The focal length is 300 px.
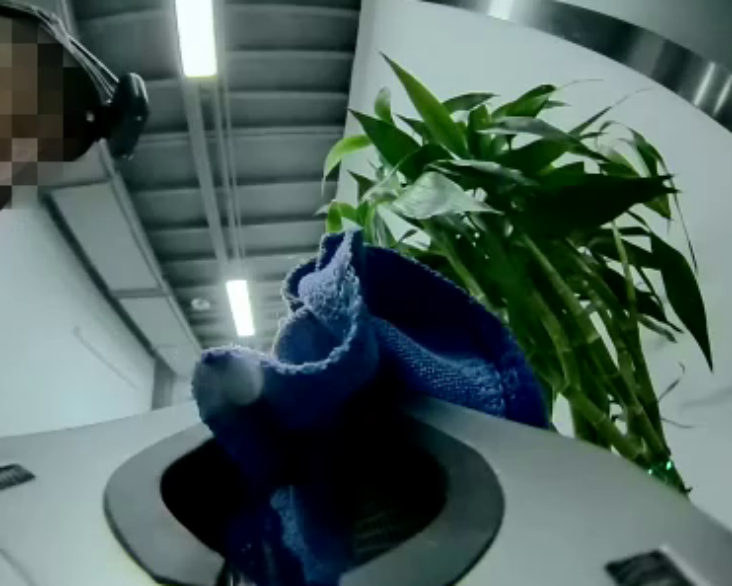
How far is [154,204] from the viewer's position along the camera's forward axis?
8.022 feet

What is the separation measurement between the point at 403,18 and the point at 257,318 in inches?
171.28

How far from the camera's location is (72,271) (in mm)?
2355

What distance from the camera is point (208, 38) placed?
130.6 cm

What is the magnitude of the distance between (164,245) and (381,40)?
304.4cm

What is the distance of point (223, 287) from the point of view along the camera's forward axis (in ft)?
12.452

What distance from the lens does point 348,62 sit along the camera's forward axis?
1.967 meters

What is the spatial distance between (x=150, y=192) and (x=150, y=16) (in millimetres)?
1611

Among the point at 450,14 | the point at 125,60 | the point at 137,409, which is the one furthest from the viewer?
the point at 137,409

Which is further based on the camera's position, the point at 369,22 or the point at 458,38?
the point at 369,22

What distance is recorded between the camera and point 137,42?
1.270 m

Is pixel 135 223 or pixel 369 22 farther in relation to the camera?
pixel 135 223

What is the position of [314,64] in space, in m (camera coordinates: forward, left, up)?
(1.896, 0.346, 1.776)

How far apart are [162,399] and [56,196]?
3.912 meters

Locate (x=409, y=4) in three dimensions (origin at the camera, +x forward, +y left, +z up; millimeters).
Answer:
(1145, -299, 1465)

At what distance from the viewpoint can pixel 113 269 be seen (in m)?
2.427

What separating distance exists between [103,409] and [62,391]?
84.3 cm

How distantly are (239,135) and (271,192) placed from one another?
0.707 metres

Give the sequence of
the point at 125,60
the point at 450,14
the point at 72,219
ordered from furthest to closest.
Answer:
the point at 72,219
the point at 125,60
the point at 450,14

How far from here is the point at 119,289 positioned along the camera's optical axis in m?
2.677

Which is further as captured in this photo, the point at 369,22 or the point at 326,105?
the point at 326,105

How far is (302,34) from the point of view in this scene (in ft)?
5.498

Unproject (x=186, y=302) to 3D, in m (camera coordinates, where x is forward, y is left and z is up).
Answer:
(3.862, 2.546, -0.220)
